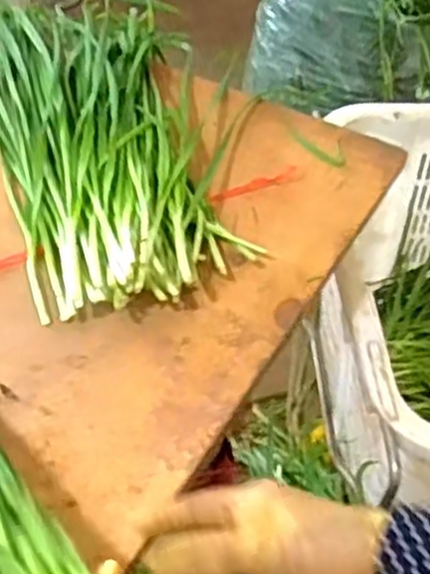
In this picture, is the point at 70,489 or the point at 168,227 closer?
the point at 70,489

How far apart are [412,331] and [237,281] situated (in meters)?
0.438

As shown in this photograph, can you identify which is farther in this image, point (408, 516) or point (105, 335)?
point (105, 335)

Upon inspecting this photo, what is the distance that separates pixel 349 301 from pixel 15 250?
0.987 feet

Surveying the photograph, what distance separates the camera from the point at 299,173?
2.323 ft

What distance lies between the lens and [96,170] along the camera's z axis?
0.651 meters

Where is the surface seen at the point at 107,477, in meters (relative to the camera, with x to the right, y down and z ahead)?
(-0.071, 0.126, 0.505)

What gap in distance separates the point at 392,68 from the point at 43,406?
99.9 centimetres

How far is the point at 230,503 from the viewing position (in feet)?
1.318

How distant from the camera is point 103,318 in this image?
23.44 inches

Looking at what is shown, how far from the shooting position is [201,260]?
0.624 meters

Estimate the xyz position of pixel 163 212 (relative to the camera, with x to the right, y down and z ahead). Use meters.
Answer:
(-0.042, -0.060, 0.631)

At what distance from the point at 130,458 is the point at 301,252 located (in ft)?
0.773

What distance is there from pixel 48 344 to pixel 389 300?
1.944 ft

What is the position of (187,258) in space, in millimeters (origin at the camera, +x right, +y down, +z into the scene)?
(-21, -22, 607)

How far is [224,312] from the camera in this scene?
60.4 cm

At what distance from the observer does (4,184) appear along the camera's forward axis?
0.693 m

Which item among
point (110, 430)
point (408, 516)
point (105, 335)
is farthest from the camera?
point (105, 335)

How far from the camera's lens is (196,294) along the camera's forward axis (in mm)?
609

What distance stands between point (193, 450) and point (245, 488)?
0.119 metres

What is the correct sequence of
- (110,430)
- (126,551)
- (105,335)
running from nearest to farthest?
(126,551)
(110,430)
(105,335)

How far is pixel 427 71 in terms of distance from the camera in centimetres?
130.1

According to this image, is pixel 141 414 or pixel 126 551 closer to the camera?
pixel 126 551
